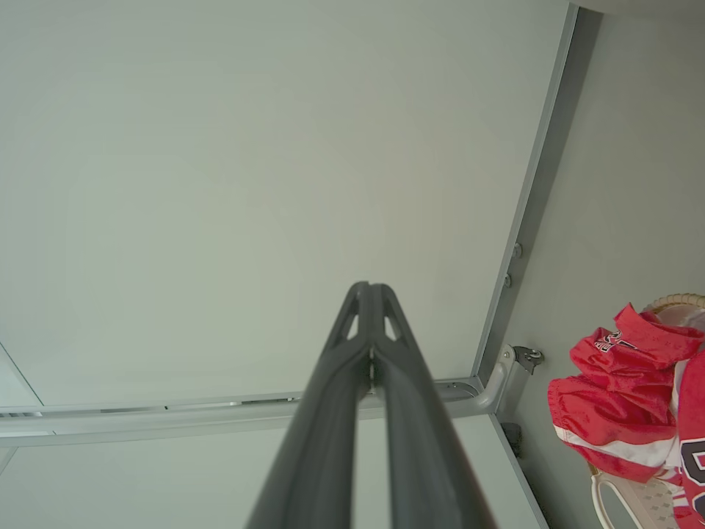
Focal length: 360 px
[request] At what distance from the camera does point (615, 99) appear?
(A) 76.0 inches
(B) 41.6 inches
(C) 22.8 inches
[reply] (C) 22.8 inches
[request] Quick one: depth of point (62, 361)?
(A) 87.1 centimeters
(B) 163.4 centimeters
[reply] (A) 87.1 centimeters
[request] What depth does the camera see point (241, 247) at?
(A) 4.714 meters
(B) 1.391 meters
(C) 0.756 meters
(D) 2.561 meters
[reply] (C) 0.756 meters
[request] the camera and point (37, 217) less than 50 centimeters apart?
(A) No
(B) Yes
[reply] (A) No
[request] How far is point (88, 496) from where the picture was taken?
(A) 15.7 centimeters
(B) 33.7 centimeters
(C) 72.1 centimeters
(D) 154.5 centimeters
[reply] (C) 72.1 centimeters
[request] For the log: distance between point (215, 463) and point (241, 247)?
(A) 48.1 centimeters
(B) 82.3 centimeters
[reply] (A) 48.1 centimeters
